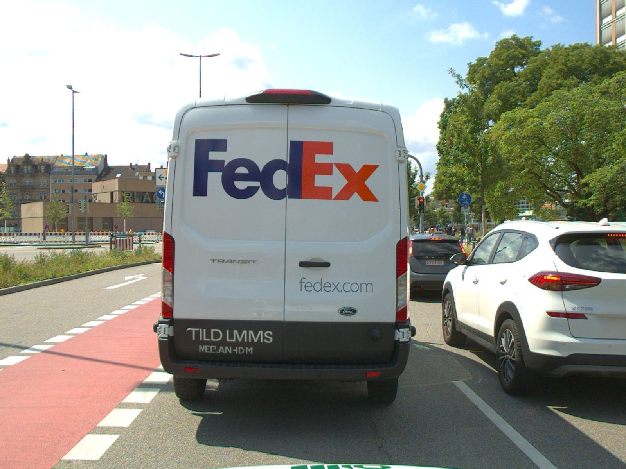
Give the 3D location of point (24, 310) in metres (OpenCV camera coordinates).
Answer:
(-5.29, 1.34, 11.53)

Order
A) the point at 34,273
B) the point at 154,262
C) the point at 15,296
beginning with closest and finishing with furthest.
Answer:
the point at 15,296, the point at 34,273, the point at 154,262

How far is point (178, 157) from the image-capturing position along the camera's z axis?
486 centimetres

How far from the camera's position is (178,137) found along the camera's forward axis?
16.0ft

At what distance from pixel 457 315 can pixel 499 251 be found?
1.58 meters

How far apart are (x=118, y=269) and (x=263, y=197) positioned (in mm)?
18382

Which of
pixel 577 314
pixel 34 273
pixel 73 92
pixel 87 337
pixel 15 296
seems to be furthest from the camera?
pixel 73 92

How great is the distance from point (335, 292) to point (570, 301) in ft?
7.30

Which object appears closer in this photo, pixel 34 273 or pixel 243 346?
pixel 243 346

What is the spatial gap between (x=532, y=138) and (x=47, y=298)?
27.2 meters

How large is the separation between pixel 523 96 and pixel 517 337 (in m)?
65.7

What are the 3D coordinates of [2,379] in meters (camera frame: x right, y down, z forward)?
(-3.12, 1.39, 6.33)

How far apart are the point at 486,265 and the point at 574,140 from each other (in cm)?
2613

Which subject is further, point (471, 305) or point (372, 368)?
point (471, 305)

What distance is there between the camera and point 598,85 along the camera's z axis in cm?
3113

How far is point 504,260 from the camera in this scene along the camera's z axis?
7182 mm

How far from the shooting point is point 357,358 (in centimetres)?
472

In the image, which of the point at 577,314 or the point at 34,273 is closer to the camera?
the point at 577,314

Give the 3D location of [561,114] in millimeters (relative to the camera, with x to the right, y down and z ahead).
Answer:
(11680, -5383, 29740)

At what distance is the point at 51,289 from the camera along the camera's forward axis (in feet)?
49.8

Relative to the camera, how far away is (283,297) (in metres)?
4.74

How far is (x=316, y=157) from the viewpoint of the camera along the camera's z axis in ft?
15.8

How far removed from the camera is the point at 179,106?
4.83 metres
